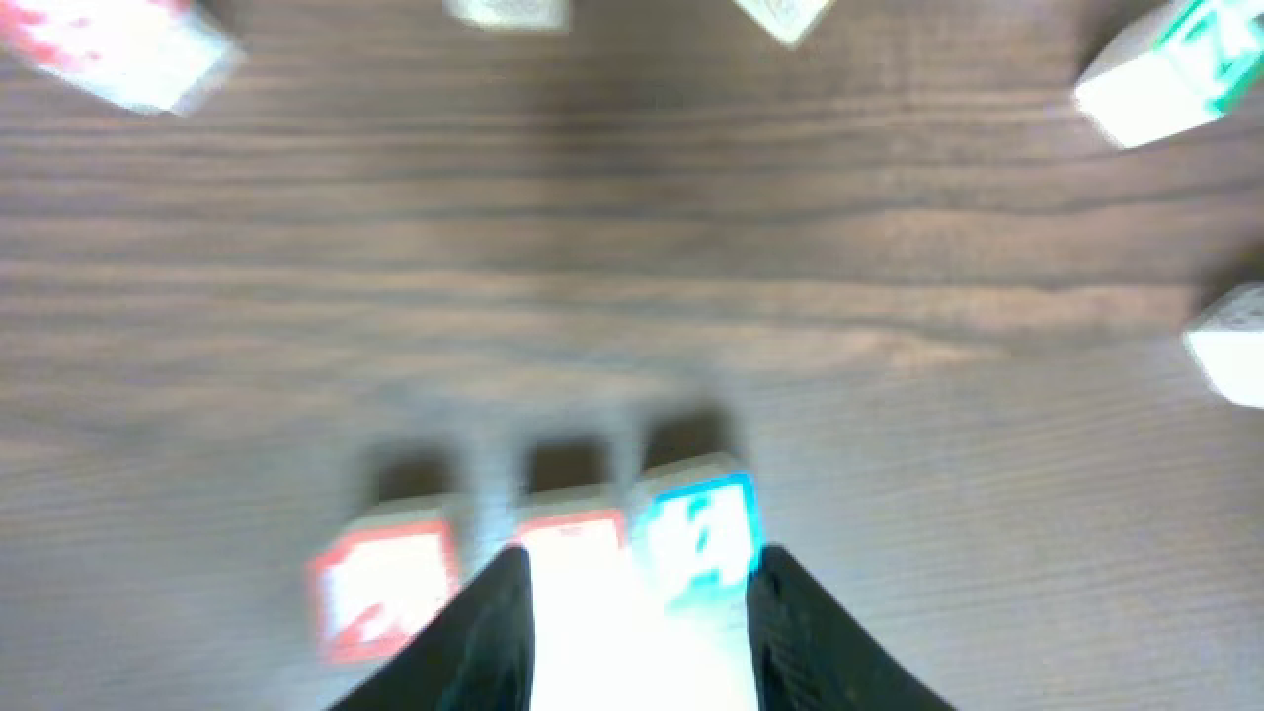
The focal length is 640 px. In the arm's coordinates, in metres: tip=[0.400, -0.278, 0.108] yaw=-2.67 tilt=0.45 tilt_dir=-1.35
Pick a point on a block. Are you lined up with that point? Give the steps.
Block: pixel (1227, 334)
Spot straight below the gripper: (590, 455)
Error right in the picture: about 0.209 m
Error up in the picture: about 0.040 m
Picture right, in the arm's axes = (cos(yaw), sin(yaw)) = (cos(-2.67), sin(-2.67)) = (-0.891, -0.454)
Picture up, in the arm's axes = (-sin(yaw), cos(yaw)) = (0.454, -0.891)
Move = error right * picture right + error up * picture up = 0.209 * (-0.891, -0.454) + 0.040 * (0.454, -0.891) = (-0.168, -0.131) m
Target = tip + move = (0.400, -0.278) + (-0.168, -0.131) = (0.232, -0.409) m
Length of the move = sqrt((-0.168)^2 + (-0.131)^2) = 0.213 m
Lined up (within 0.02 m)? 0.213 >= 0.02, so no
